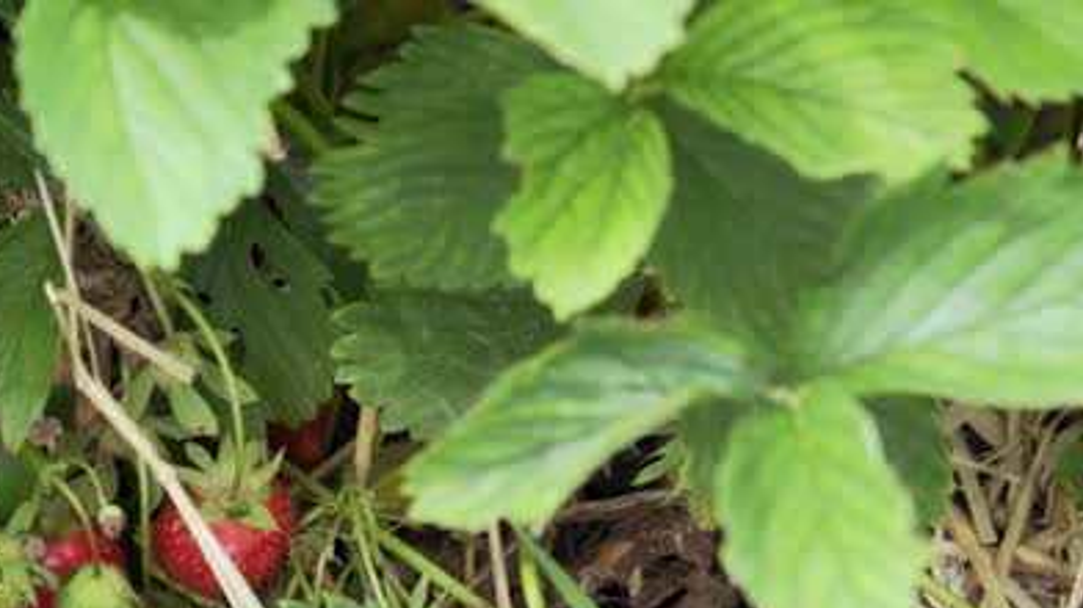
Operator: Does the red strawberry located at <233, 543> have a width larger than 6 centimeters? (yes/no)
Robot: No
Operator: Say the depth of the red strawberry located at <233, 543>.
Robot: Approx. 698 millimeters
